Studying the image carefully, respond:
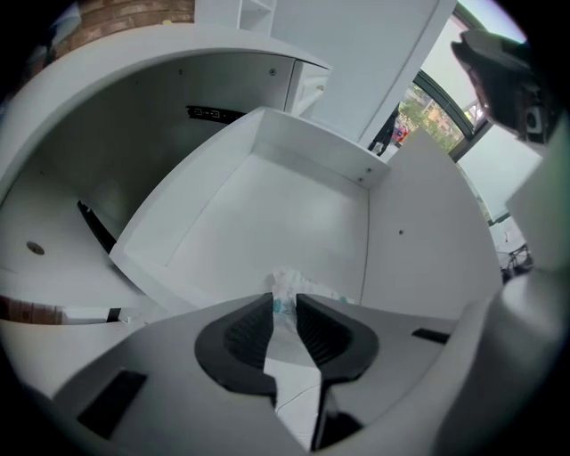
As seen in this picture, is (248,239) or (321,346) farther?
(248,239)

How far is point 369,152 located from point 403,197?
11.5 centimetres

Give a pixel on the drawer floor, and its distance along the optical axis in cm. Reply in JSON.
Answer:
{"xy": [259, 209], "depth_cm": 20.4}

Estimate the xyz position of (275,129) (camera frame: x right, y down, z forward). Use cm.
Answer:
(-1.7, -19.9, 23.7)

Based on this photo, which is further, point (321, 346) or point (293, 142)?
point (293, 142)

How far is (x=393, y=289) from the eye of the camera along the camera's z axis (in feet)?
0.461

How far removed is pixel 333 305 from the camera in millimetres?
79

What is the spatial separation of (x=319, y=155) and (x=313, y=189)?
0.278 ft

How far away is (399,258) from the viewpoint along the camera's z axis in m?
0.151

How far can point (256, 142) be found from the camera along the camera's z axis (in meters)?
0.254

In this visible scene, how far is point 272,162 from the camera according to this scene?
24.6cm

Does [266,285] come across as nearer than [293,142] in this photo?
Yes

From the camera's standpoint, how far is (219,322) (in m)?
0.059

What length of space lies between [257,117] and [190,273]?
0.285m

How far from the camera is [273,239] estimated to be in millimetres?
192

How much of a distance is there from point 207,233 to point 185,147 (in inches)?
12.54

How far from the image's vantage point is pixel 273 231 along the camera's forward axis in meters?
0.196

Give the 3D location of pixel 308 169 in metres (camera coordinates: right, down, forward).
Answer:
(0.050, -0.118, 0.260)
